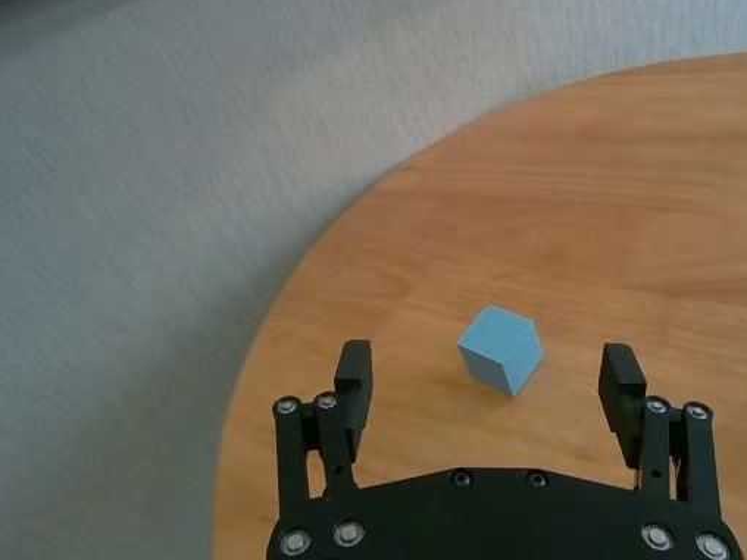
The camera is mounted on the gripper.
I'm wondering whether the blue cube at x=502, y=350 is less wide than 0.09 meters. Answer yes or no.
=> Yes
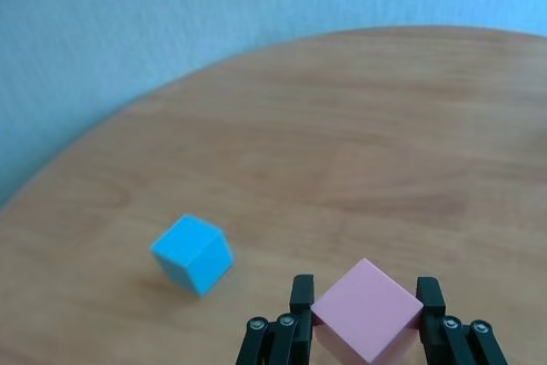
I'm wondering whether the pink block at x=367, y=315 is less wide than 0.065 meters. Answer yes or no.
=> Yes
